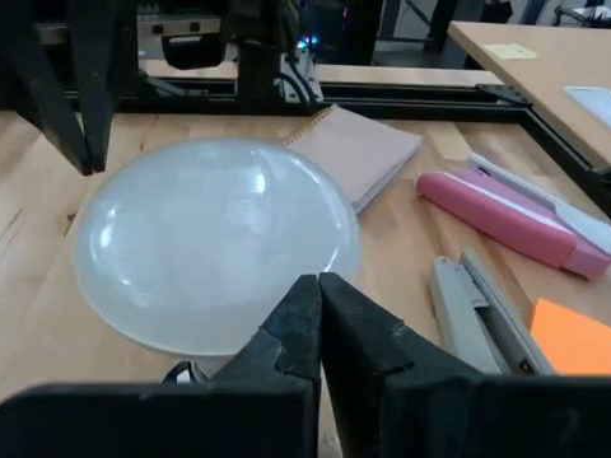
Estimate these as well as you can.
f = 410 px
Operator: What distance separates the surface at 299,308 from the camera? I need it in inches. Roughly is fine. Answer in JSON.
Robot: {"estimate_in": 3}
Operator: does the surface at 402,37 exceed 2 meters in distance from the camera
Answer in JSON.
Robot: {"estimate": true}
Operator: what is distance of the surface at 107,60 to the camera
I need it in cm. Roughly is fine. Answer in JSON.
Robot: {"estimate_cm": 17}
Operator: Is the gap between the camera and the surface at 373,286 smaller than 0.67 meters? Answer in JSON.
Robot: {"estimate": true}
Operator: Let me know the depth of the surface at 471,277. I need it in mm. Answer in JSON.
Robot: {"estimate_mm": 316}
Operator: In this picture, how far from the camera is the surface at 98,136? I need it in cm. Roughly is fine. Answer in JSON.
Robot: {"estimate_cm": 16}
